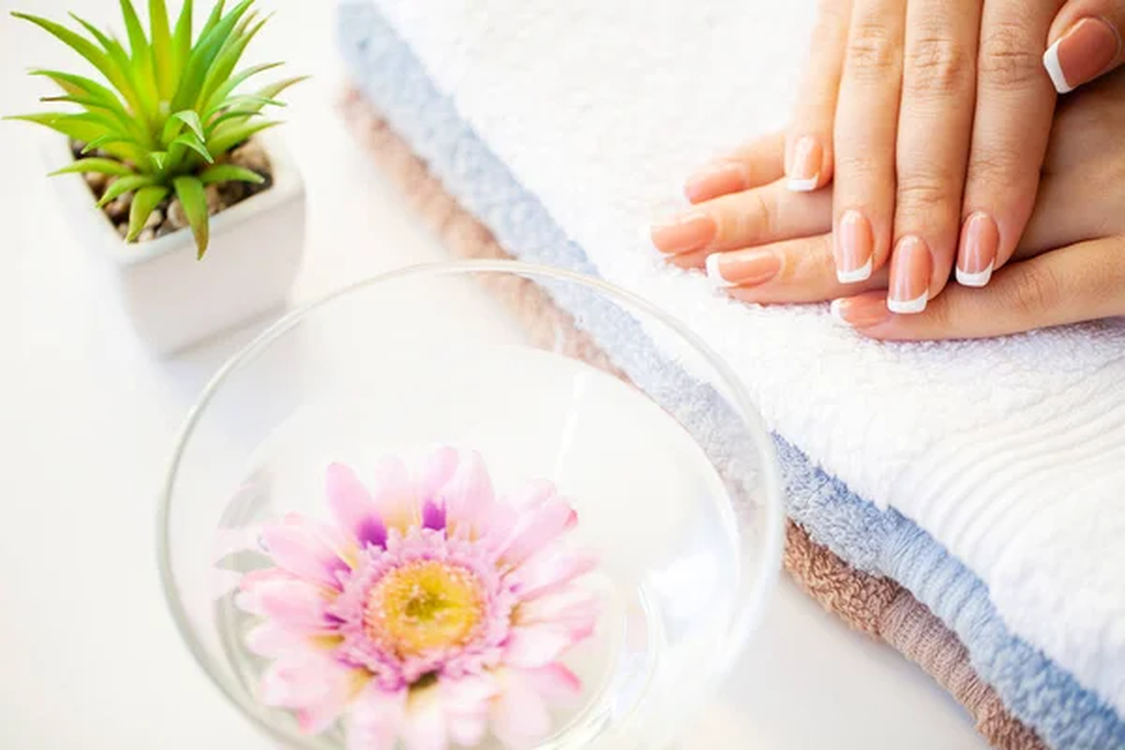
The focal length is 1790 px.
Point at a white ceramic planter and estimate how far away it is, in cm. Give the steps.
Location: (186, 280)
Edge pixels: (79, 240), (300, 257)
Size in the image = √((300 − 79)² + (257 − 240)²) = 222 px
Physical size ≈ 7.1 cm
Distance from the camera = focal length × physical size / size in the image = 1790 × 7.1 / 222 = 57.2 cm
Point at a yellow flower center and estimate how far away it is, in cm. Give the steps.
Location: (424, 608)
Edge pixels: (364, 619), (482, 597)
Size in the image = √((482 − 364)² + (619 − 597)²) = 120 px
Physical size ≈ 3.2 cm
Distance from the camera = focal length × physical size / size in the image = 1790 × 3.2 / 120 = 47.7 cm
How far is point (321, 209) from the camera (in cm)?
64.5
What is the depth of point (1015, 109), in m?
0.55
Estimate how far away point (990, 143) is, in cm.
54.9
